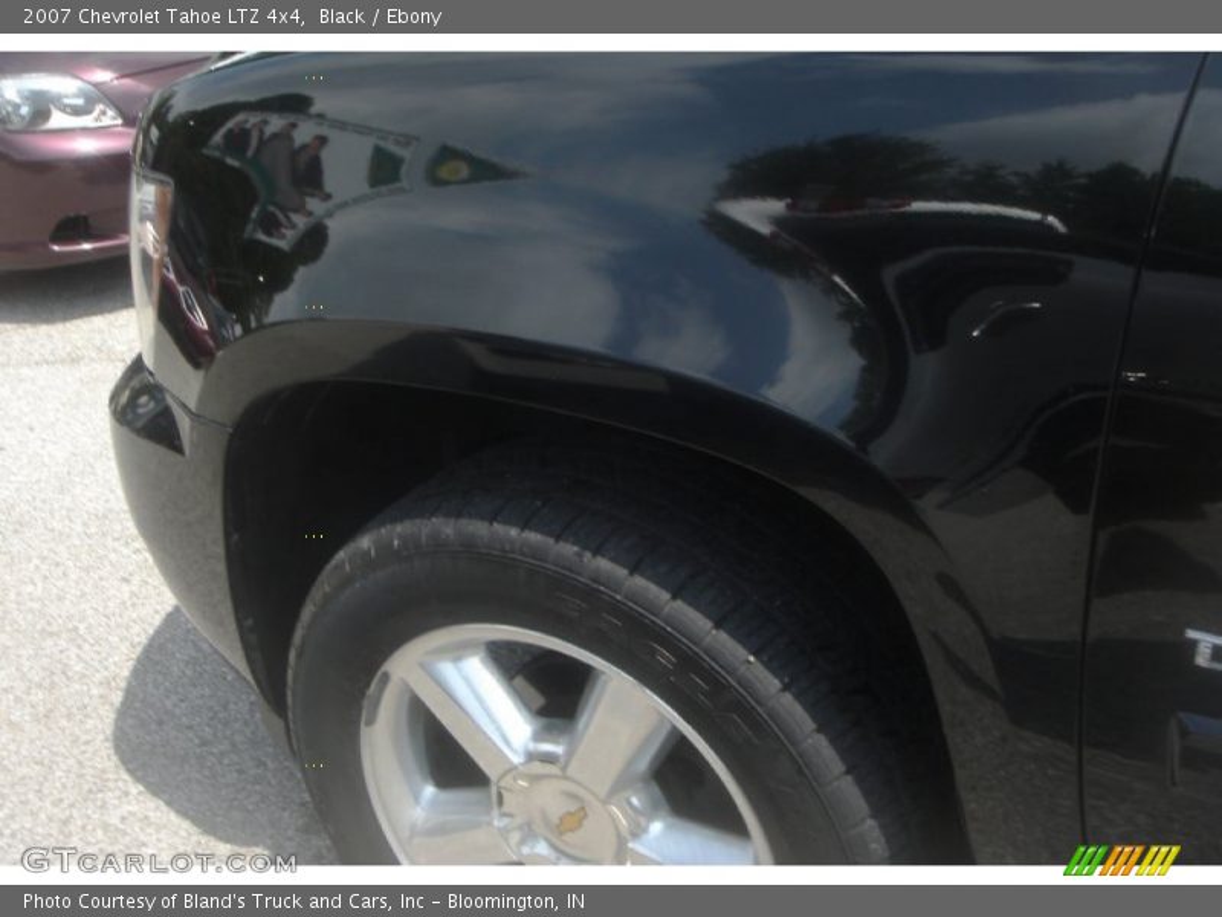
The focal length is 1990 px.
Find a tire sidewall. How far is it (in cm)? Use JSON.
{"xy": [532, 604], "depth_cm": 224.9}
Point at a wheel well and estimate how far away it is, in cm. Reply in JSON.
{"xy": [410, 443], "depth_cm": 258.4}
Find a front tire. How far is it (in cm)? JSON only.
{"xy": [591, 682], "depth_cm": 232.5}
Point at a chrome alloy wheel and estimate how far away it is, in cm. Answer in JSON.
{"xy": [541, 761], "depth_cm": 238.8}
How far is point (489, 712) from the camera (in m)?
2.400
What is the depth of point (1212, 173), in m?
1.899
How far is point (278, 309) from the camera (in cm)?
231.3
